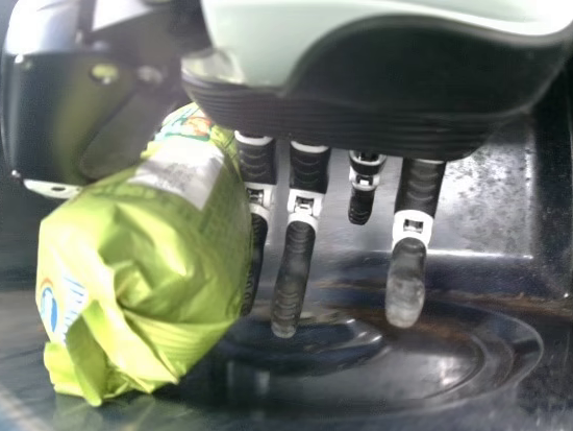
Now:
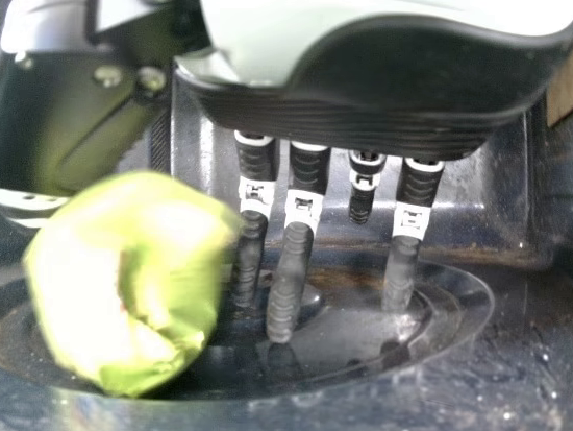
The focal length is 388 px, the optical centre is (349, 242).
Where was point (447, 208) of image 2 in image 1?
[497, 257]
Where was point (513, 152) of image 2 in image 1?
[561, 207]
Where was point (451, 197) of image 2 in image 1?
[501, 248]
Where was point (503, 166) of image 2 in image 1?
[552, 219]
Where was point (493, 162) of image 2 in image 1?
[542, 215]
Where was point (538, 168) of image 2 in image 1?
out of view
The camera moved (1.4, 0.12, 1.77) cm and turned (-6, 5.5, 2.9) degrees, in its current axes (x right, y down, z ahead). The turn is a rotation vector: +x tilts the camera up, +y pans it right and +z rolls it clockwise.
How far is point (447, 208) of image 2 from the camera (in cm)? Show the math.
In image 1: (497, 257)
Lens distortion: too large to triangulate
Estimated depth ≈ 27.3 cm
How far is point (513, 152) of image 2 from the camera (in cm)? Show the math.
In image 1: (561, 207)
Lens distortion: too large to triangulate
Estimated depth ≈ 24.8 cm
